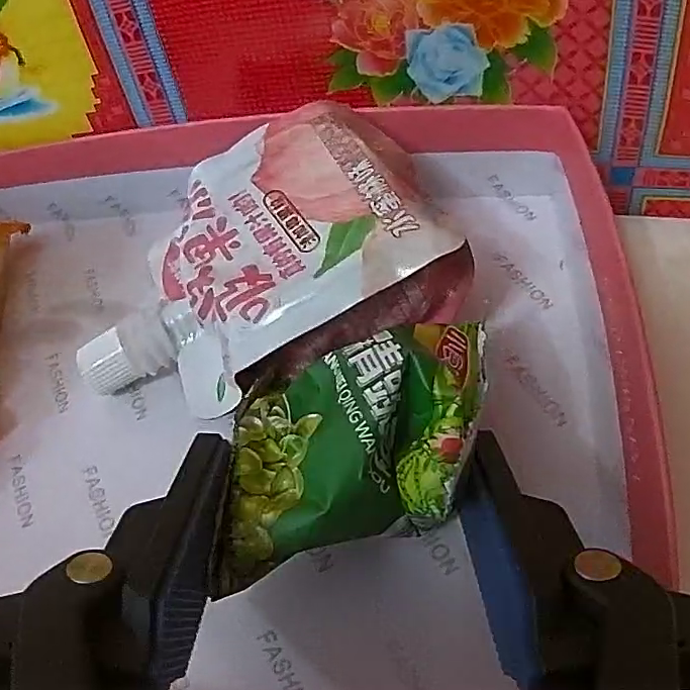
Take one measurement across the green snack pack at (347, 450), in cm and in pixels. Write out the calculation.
True size ~ 3.3 cm
Endpoints: (317, 360), (375, 534)
Apparent size = sqrt((375 - 317)**2 + (534 - 360)**2) = 183 px
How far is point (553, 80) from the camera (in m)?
0.160
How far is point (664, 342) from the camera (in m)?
0.149
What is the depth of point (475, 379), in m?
0.108
